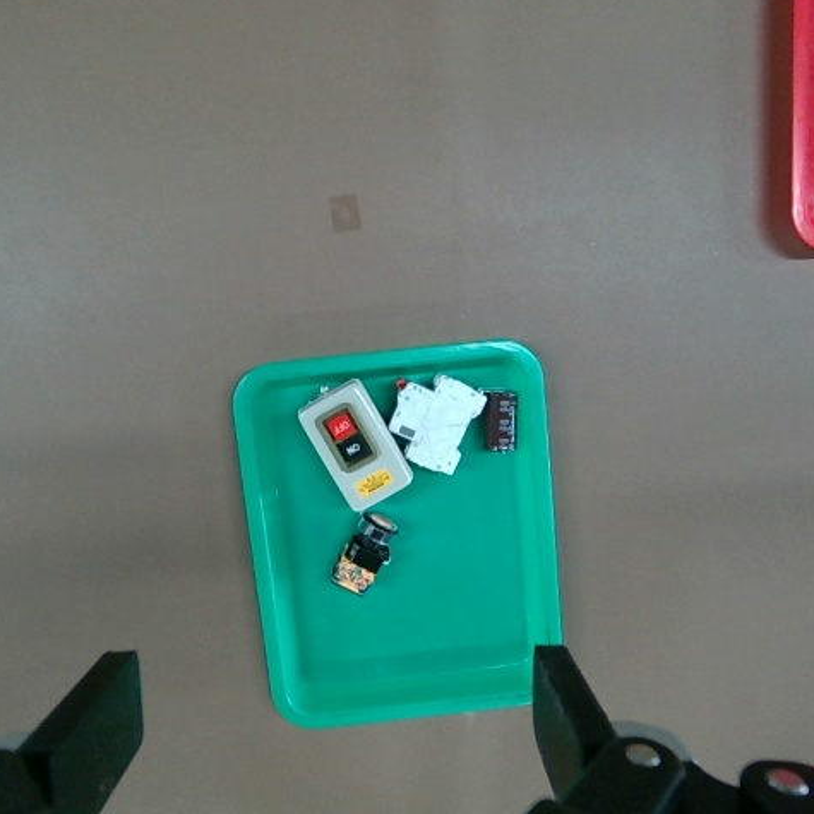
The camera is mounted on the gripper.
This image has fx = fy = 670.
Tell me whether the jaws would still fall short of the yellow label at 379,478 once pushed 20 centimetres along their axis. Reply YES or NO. YES
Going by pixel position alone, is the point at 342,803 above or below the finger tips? below
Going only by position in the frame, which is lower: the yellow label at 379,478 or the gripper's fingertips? the gripper's fingertips
